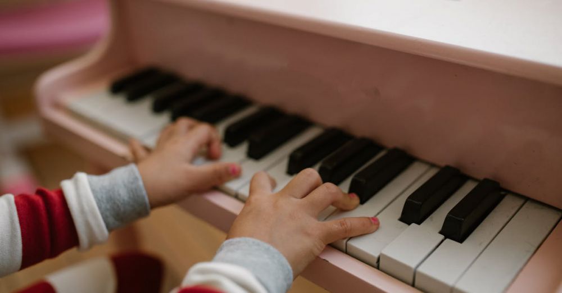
Input: What's the z-distance of the white piano key at (x=418, y=241) from the camera? In mm, please. Roughly is fine.
Output: 503 millimeters.
Input: How far does the camera sit from the surface at (x=253, y=160)? In mm, please. Roughly is fine.
Output: 605 millimeters.
Input: Estimate the distance that separates the white piano key at (x=418, y=241) and the black piano key at (x=431, y=195). In mm, please. Roughly is fine.
Output: 40 millimeters.
Input: What is the depth value of the black piano key at (x=431, y=195)? In mm, please. Roughly is fine.
Output: 529 millimeters.
Input: What depth does the camera see the surface at (x=189, y=134) at? In mm, please. Roughly is fine.
Output: 612 millimeters.
Input: distance from camera to the surface at (x=356, y=187)? In mm, please. Roughly is fine.
Output: 544 millimeters.
